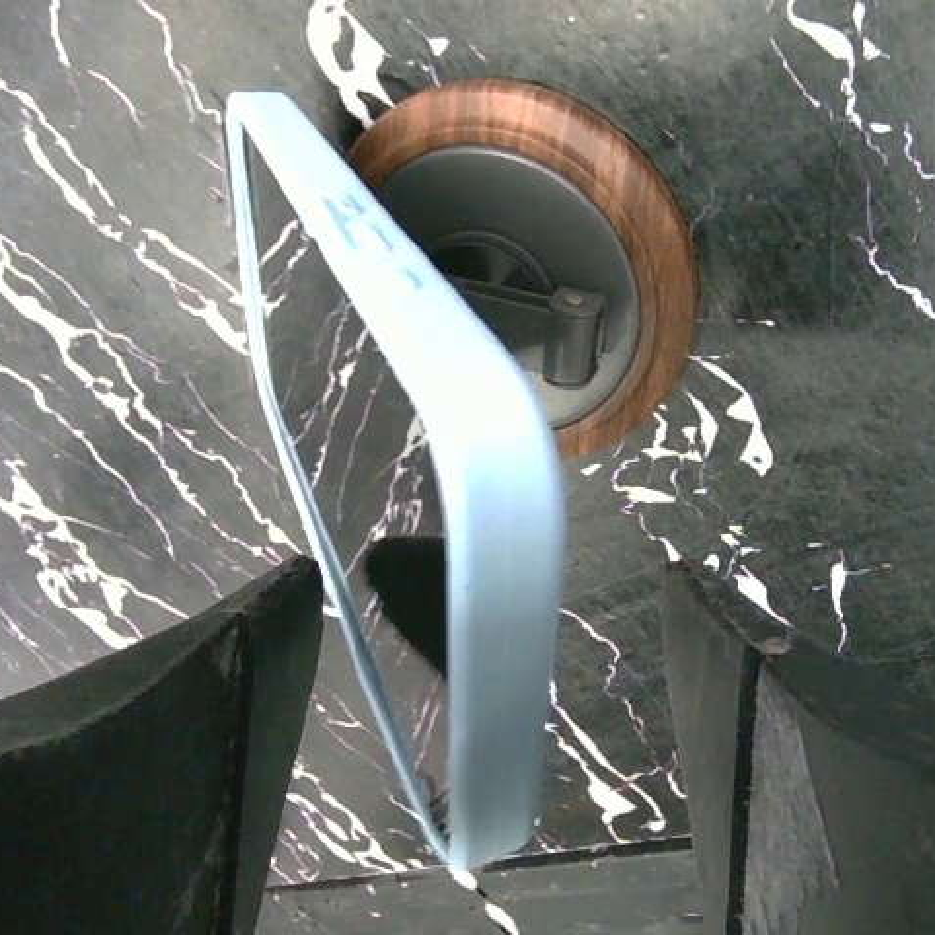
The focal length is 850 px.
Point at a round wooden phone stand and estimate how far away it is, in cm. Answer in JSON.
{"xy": [511, 180], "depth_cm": 18.2}
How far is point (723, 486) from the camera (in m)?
0.219
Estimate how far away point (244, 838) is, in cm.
10.8
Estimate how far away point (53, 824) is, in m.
0.065
